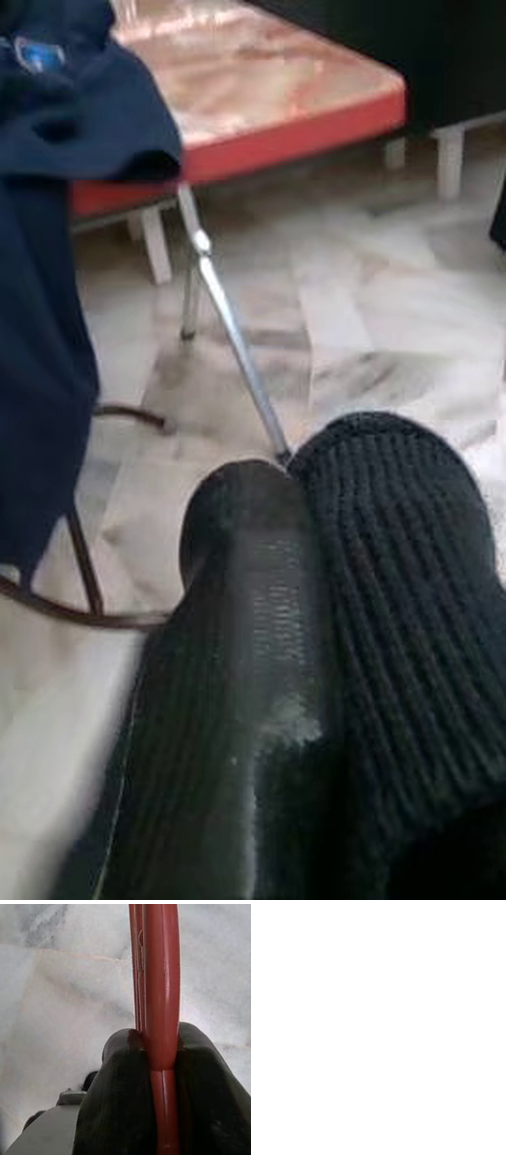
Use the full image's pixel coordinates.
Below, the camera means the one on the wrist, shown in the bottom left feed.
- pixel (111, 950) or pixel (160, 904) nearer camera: pixel (160, 904)
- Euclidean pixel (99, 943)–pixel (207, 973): 25 cm
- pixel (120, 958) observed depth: 64 cm
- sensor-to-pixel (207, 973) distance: 64 cm
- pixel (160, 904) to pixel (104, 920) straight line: 61 cm
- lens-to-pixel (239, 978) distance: 64 cm
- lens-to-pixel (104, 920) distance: 64 cm
